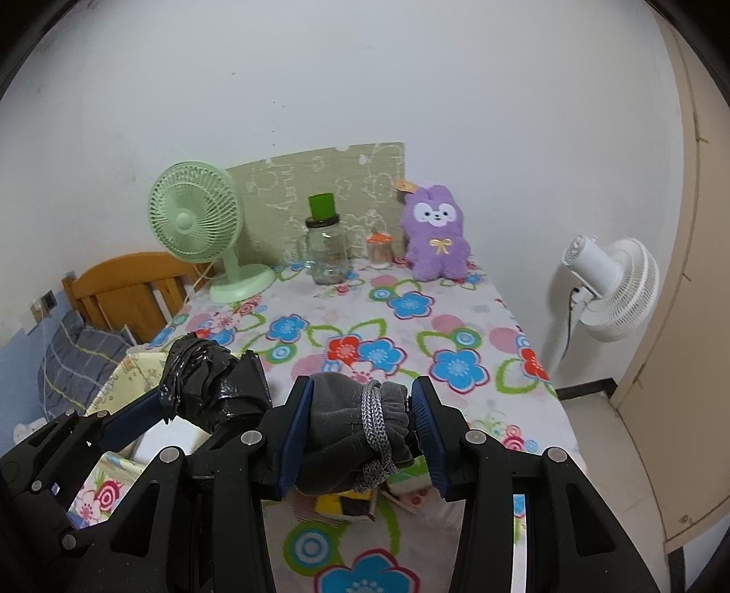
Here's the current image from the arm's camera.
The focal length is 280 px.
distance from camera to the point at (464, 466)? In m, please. 0.069 m
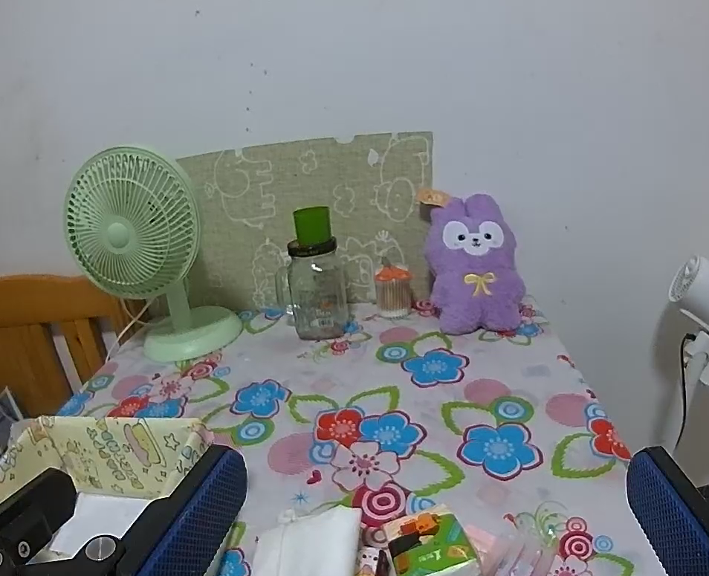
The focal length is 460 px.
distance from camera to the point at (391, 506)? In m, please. 0.351 m
